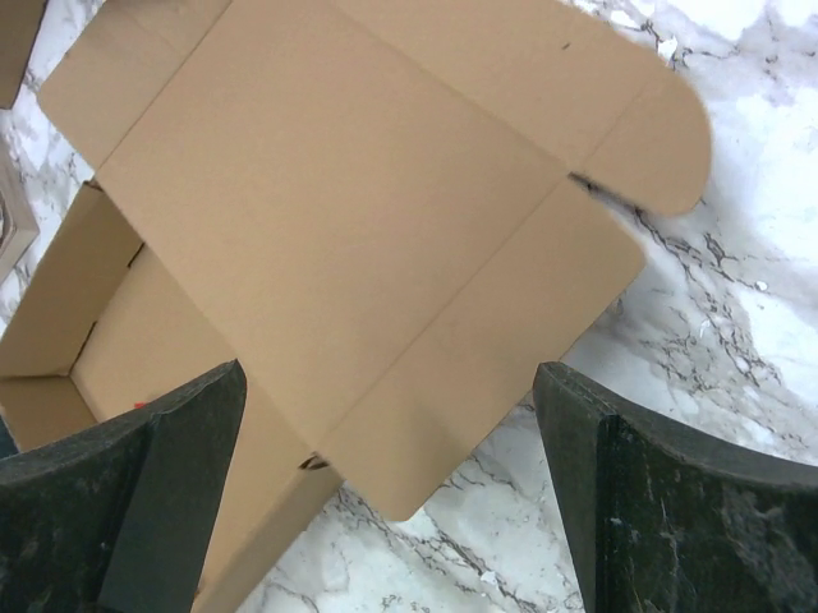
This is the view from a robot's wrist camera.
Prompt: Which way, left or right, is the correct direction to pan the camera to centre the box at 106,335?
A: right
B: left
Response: B: left

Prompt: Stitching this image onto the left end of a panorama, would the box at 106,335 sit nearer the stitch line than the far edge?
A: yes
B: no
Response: B: no

